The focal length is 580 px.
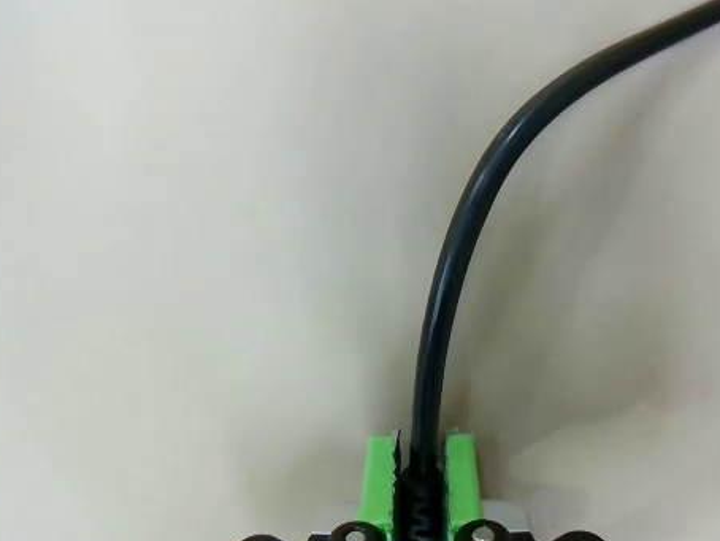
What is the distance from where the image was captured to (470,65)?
13.7cm

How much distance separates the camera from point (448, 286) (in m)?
0.122

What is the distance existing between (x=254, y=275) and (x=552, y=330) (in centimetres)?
8.2

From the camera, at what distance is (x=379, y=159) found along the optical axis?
146 mm

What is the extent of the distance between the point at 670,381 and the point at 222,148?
0.140 metres

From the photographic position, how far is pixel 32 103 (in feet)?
0.520

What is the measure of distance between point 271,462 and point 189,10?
13.4 cm

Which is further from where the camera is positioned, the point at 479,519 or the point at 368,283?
the point at 368,283

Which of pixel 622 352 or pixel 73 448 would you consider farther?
pixel 73 448

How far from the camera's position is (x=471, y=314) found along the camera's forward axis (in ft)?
0.490

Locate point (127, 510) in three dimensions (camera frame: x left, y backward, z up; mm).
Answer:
(85, -182, -83)

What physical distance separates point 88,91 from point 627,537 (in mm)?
216

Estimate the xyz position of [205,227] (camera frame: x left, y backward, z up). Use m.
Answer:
(0.043, -0.157, 0.012)

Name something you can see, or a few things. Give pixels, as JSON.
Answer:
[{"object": "cable", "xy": [448, 265]}]

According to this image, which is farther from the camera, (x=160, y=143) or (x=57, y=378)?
(x=57, y=378)

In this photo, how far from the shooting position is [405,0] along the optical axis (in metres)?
0.137

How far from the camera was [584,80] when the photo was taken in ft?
0.409

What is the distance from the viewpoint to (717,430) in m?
0.144
